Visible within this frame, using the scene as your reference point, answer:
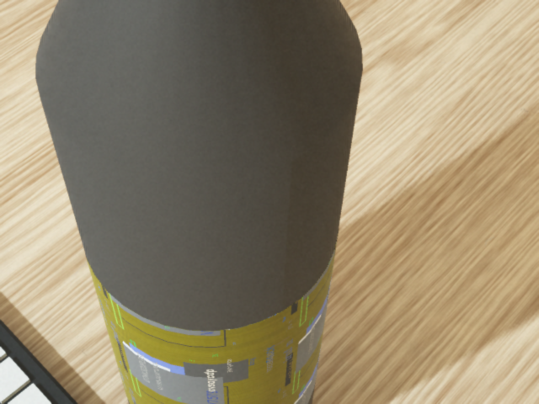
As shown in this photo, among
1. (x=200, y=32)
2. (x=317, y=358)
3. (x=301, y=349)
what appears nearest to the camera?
(x=200, y=32)

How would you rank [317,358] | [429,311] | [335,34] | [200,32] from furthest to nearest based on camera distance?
[429,311] > [317,358] > [335,34] > [200,32]

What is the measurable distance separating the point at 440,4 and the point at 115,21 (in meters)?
0.433

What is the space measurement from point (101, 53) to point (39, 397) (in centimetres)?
24.7

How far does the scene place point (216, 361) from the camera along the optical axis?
28.9cm

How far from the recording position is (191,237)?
0.748ft

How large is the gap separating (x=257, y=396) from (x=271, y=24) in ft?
0.549

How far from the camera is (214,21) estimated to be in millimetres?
191

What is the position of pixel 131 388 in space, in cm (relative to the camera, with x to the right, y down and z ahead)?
(-5.5, 7.4, 34.5)

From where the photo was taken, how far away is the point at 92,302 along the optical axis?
0.451m

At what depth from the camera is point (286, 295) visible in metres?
0.269

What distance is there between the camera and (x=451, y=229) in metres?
0.482

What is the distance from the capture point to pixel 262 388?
12.50 inches

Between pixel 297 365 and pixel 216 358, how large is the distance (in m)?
0.047

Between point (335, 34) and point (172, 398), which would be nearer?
point (335, 34)

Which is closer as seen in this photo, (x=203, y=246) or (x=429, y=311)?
(x=203, y=246)

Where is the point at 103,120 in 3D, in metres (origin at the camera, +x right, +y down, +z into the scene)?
(-0.040, -0.019, 0.207)

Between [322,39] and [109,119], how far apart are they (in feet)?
0.180

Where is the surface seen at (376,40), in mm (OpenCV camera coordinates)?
(71, -106, 568)

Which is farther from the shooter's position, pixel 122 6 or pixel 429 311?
pixel 429 311

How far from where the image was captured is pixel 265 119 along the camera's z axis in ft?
0.673

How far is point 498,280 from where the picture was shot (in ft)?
1.521

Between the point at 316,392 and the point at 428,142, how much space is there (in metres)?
0.175
